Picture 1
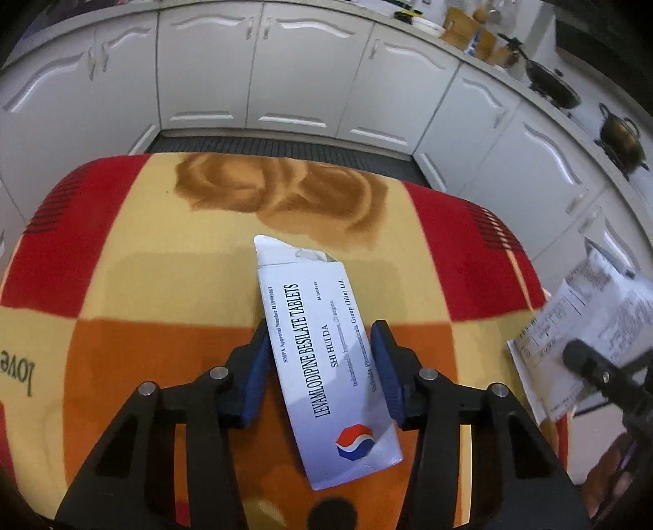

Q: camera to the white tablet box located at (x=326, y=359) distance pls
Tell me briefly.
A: Estimated at 0.105 m.
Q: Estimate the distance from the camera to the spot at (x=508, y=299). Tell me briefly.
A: Estimated at 0.193 m.
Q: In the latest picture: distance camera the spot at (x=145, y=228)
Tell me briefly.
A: Somewhere near 0.148 m.
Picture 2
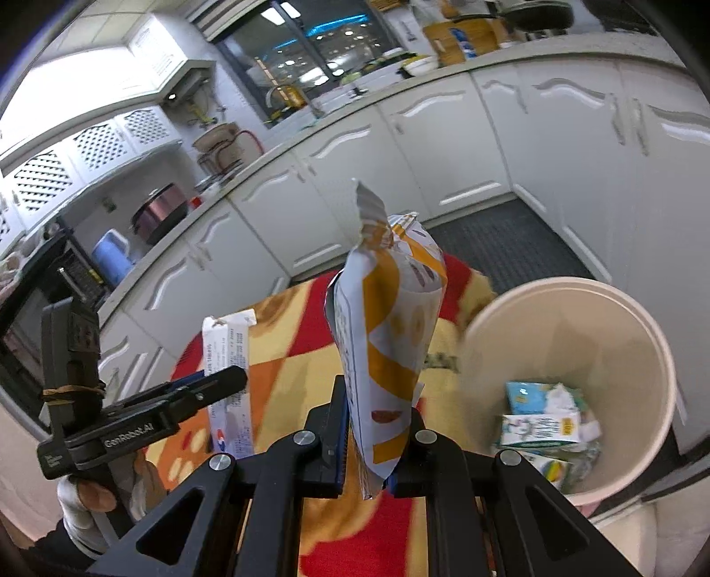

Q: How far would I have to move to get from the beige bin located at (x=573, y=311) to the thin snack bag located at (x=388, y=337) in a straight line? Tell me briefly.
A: Close to 0.361 m.
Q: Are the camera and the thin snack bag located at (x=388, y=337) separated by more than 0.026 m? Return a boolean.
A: true
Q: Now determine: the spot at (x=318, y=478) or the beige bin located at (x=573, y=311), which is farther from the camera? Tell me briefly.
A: My answer is the beige bin located at (x=573, y=311).
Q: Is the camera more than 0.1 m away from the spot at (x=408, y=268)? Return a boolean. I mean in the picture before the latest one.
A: true
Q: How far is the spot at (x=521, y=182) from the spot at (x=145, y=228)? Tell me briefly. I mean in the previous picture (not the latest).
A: The distance is about 0.986 m.
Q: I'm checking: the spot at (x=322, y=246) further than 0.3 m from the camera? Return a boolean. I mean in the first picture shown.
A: false
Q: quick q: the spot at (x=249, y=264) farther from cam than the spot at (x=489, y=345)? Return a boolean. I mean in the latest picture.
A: true
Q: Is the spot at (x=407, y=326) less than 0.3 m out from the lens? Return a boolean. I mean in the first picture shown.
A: true
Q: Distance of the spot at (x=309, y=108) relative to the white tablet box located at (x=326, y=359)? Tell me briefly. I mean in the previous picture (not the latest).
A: I get 1.216 m.
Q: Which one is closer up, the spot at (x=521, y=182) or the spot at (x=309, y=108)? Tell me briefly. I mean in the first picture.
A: Going with the spot at (x=521, y=182).
